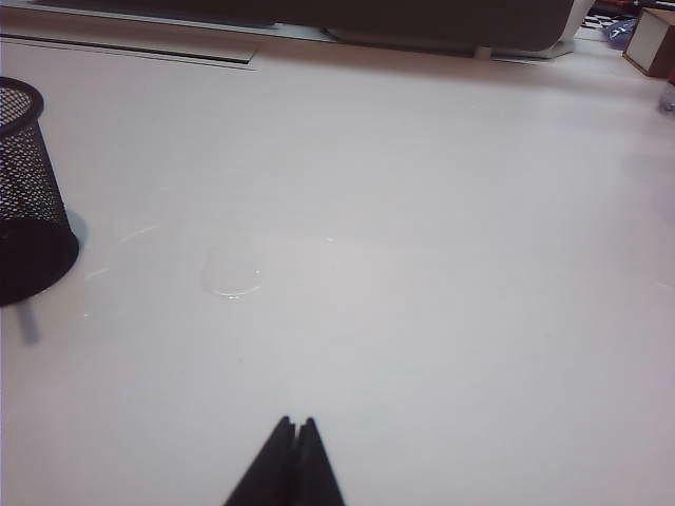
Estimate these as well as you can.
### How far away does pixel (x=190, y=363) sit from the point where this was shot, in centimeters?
24.6 centimeters.

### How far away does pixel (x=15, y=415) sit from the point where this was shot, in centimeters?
21.5 centimeters.

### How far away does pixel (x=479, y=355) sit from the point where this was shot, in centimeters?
26.7 centimeters.

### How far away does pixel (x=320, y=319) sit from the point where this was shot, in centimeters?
27.7 centimeters.

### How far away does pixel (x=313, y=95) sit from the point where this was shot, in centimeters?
54.7 centimeters.

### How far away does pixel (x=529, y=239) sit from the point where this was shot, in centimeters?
36.1 centimeters.

